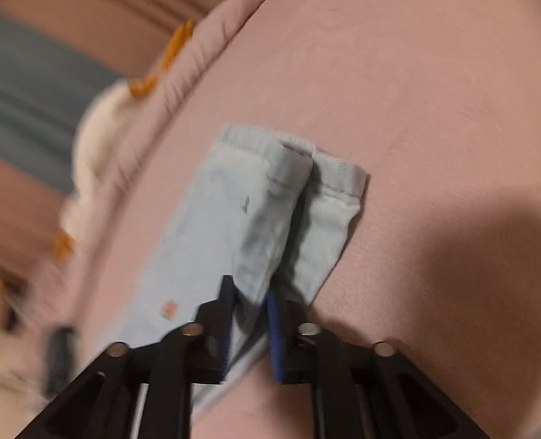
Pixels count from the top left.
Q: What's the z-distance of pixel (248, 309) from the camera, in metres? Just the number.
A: 0.099
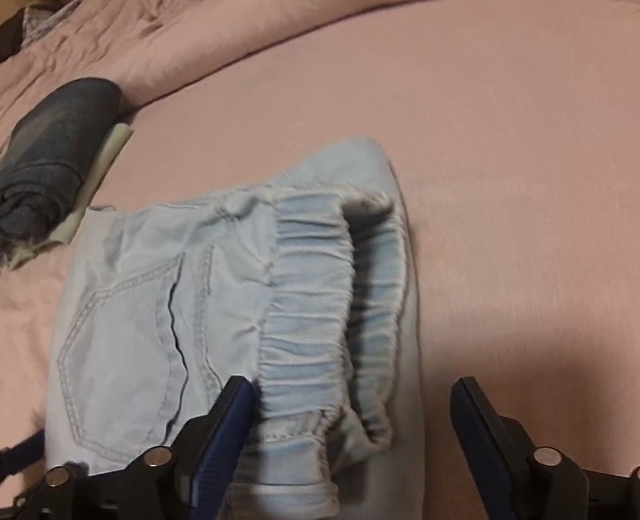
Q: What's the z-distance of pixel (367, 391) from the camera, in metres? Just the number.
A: 0.125
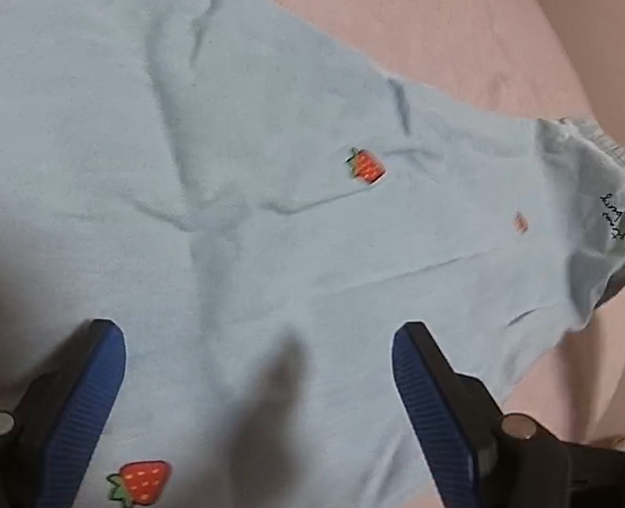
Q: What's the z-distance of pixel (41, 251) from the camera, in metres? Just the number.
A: 0.103
